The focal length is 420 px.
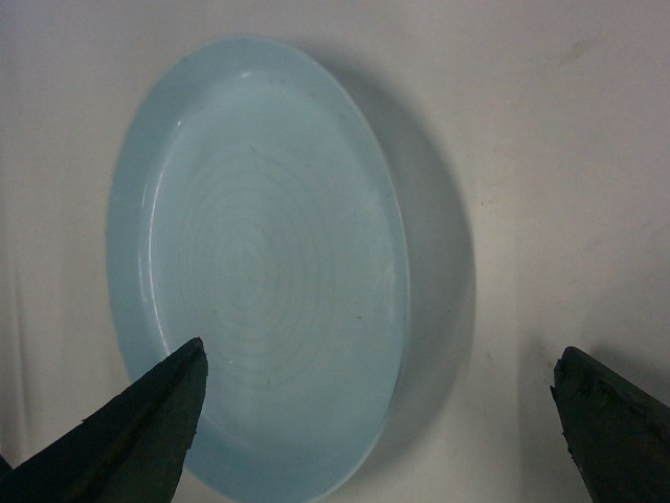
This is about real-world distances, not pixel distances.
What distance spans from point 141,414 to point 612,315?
0.351ft

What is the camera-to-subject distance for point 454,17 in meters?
0.121

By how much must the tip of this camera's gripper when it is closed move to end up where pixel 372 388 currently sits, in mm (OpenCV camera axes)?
(1, 19, 40)

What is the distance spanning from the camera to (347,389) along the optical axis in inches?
5.85

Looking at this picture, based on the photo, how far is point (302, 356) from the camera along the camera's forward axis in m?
0.161

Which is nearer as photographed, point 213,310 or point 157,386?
point 157,386

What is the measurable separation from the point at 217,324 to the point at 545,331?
13.8 cm

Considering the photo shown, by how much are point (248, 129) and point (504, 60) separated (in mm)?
99

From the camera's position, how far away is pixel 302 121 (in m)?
0.152

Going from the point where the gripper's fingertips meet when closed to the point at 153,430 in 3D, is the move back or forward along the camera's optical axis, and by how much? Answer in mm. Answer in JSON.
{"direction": "back", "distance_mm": 26}

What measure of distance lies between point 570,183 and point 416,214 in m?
0.043

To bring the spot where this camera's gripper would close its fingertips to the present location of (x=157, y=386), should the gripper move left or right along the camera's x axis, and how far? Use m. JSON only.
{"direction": "left", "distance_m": 0.044}

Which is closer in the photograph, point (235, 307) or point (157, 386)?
point (157, 386)

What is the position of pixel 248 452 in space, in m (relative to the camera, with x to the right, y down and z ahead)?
(-0.041, 0.082, 0.182)

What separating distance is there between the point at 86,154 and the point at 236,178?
0.146 meters

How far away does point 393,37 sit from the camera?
0.133m

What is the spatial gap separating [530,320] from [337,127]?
3.40 inches

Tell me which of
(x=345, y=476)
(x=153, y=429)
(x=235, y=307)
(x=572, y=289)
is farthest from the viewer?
(x=235, y=307)

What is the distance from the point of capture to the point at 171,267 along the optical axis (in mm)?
212

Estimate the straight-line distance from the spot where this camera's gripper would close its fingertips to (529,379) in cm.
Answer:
4.6

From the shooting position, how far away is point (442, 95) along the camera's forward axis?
0.125 meters

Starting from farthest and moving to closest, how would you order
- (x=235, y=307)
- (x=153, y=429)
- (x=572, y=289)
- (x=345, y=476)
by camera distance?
1. (x=235, y=307)
2. (x=345, y=476)
3. (x=572, y=289)
4. (x=153, y=429)

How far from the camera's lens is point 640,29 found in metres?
0.097

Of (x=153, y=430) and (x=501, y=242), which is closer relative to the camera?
(x=153, y=430)

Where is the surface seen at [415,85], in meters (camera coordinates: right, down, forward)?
(0.022, -0.055, 0.130)

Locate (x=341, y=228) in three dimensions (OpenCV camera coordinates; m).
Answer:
(0.000, -0.012, 0.147)

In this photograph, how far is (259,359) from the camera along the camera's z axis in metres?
0.176
